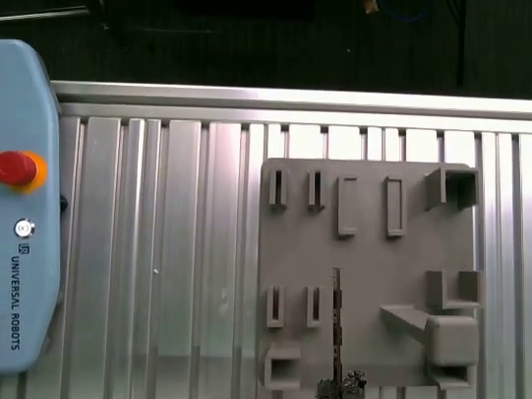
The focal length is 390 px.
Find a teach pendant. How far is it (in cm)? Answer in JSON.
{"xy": [25, 210], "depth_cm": 33.4}
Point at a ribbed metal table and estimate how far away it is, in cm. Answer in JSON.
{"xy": [177, 288], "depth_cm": 37.2}
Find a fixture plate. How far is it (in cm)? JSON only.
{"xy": [370, 288], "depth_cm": 37.4}
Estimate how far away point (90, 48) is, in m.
1.164
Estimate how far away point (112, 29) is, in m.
1.125
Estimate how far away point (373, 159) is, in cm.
39.0
